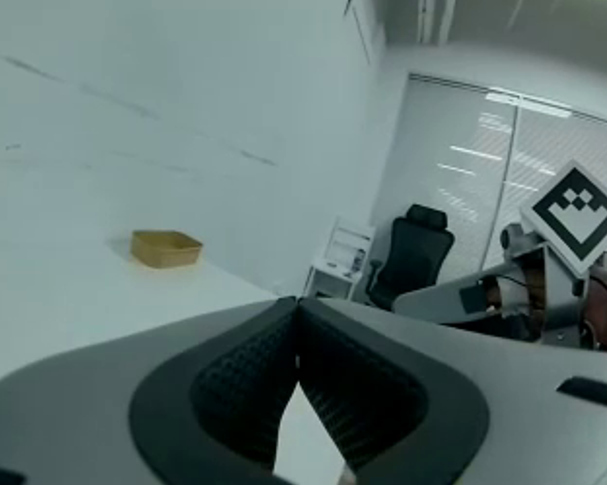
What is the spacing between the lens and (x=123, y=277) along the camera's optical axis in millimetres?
516

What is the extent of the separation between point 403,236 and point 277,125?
1.89m

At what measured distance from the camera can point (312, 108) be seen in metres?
1.44

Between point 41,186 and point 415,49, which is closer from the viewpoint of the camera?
point 41,186

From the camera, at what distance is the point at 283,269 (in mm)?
1931

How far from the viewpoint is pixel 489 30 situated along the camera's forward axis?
228.7 cm

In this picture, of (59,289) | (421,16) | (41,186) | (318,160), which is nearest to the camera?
(59,289)

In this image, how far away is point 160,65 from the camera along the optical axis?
1.800ft

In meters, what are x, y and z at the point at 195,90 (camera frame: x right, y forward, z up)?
(-0.295, 0.684, 0.397)

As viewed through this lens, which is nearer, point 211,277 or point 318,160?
point 211,277

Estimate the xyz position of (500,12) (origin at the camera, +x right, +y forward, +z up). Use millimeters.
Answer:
(2223, 2194, 2341)

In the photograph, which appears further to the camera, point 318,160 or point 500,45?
point 500,45

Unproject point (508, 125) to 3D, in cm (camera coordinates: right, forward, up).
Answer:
(209.6, 245.4, 106.6)

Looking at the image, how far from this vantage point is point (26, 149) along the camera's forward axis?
37.5 cm

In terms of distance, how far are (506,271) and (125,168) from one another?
0.71m

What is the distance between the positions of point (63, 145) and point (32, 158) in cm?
6.5

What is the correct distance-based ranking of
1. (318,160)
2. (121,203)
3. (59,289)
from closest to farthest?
(59,289)
(121,203)
(318,160)

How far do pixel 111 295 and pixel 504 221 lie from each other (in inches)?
124.00

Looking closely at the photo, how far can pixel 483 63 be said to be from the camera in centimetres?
238.9

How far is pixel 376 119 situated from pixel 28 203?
2.96 metres

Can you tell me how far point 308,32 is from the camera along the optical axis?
108.8cm

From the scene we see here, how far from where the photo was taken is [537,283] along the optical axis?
0.18 metres

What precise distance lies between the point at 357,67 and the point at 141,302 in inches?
85.14
